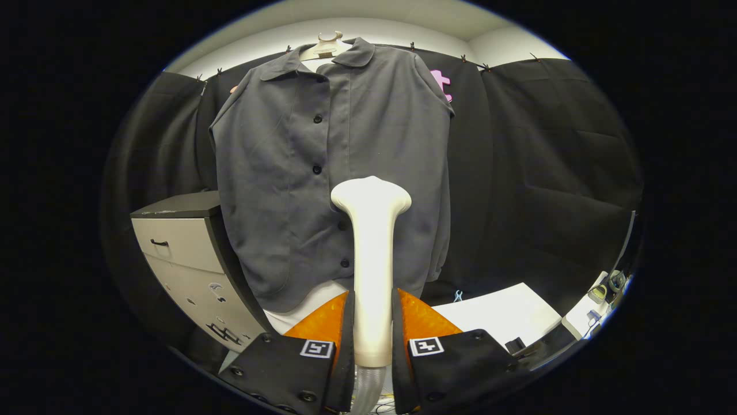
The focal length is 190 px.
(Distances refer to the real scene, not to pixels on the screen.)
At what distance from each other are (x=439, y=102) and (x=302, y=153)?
0.850ft

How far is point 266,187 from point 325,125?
6.30 inches

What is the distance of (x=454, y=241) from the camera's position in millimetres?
1108

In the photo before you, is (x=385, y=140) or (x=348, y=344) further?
(x=385, y=140)

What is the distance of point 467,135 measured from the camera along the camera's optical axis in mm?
907

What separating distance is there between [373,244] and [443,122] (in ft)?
0.852

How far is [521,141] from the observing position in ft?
2.513

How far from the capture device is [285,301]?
330mm

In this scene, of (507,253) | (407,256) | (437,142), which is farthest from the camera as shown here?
(507,253)

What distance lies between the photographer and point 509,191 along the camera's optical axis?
0.915m

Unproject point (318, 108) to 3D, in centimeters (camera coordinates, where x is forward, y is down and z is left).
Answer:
(26.9, -21.3, 9.6)

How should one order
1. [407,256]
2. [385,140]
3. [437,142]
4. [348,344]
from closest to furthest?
[348,344] < [437,142] < [385,140] < [407,256]

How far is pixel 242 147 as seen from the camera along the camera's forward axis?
26.9 cm

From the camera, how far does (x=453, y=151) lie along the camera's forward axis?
3.053 feet

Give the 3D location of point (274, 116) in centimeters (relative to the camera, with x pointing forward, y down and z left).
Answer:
(26.5, -20.7, 18.2)

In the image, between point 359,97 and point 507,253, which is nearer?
point 359,97

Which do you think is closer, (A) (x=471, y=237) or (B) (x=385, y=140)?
(B) (x=385, y=140)

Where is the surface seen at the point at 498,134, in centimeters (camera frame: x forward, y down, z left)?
(88.2, -57.9, -78.9)

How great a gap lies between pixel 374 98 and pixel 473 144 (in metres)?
0.910

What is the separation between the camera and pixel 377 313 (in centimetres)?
11.6

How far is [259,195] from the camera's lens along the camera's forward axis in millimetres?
297

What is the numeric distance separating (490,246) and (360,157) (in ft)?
3.874

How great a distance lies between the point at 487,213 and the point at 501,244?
252mm
